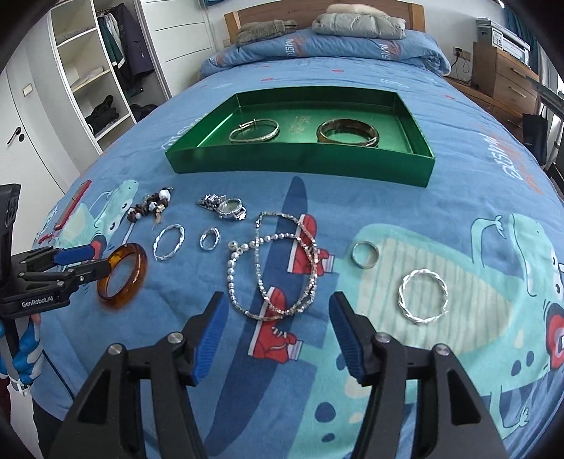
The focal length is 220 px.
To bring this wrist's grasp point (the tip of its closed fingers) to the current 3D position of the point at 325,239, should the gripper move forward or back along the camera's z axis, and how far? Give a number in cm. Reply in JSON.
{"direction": "forward", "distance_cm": 2.7}

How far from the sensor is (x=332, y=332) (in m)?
0.121

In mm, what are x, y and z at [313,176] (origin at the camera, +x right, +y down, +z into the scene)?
(33, -58, 198)

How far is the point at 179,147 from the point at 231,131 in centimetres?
8.6

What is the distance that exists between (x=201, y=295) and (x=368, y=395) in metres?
0.133

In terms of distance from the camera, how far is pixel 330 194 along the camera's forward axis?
181 mm

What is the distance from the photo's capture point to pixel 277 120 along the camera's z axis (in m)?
0.293

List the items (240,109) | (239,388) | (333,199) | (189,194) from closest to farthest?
(239,388) → (333,199) → (189,194) → (240,109)

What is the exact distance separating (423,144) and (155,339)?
298mm

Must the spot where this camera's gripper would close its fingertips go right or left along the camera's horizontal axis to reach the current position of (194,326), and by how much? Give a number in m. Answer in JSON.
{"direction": "left", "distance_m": 0.038}

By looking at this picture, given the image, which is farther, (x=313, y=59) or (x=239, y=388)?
(x=313, y=59)

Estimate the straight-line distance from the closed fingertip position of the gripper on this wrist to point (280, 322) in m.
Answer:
0.017

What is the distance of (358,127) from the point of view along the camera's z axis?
0.240 metres

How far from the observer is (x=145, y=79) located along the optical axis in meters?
1.051

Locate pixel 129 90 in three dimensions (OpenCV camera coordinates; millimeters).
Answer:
(-998, -978, 917)

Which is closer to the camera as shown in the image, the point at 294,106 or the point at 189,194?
the point at 189,194

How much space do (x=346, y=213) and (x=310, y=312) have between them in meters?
0.081

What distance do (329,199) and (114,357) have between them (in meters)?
0.179

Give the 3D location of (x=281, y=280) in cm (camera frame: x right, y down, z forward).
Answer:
(0.1, 2.9, 14.7)

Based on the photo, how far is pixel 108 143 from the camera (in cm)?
118.3

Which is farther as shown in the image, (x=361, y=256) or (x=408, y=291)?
(x=361, y=256)

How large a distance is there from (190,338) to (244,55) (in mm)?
1496

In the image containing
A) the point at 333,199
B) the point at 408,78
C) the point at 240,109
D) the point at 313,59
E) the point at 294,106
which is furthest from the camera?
the point at 313,59

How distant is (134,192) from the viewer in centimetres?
26.3

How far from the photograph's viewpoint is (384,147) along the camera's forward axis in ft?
0.710

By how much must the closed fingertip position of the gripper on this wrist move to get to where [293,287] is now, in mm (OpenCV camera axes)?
(8, -3, 13)

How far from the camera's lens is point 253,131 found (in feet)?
0.923
